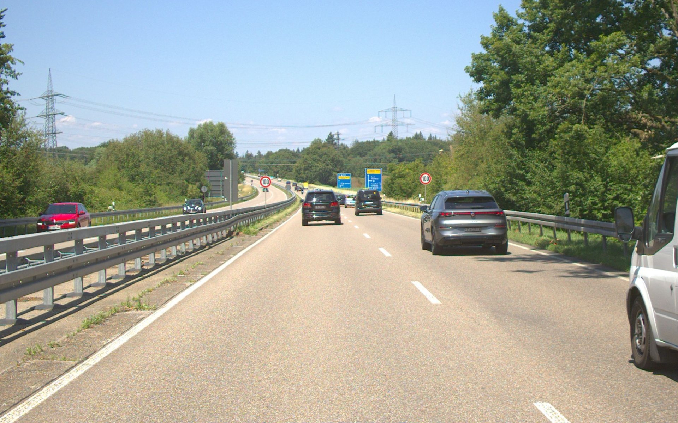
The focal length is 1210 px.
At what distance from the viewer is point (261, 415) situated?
8282 mm

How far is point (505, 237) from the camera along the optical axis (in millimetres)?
27277

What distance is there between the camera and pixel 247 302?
16764 mm

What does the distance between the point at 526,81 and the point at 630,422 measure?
146ft

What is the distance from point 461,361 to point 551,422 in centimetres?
306

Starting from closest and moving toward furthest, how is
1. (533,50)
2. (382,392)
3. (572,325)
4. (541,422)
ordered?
(541,422)
(382,392)
(572,325)
(533,50)

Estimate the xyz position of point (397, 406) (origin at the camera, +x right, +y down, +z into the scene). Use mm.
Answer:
(434, 1426, 8676)

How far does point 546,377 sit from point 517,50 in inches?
1672

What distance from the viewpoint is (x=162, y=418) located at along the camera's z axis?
26.8 feet

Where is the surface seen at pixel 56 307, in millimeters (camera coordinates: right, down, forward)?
(-3741, 1339, 16154)

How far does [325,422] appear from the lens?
806cm

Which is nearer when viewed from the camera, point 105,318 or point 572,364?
point 572,364

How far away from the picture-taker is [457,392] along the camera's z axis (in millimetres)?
9204

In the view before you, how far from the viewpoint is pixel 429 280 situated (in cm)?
2054

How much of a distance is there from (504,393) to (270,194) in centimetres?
6874

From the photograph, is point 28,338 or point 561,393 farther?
point 28,338

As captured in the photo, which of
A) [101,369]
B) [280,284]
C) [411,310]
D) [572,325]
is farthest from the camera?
[280,284]

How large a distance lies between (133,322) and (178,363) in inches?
143

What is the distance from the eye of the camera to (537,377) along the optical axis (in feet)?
32.9

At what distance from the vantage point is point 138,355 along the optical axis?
37.3 ft

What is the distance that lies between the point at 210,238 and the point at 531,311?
21.8m

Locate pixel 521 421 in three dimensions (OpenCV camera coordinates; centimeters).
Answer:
(123, 142, 806)

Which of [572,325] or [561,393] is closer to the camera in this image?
[561,393]
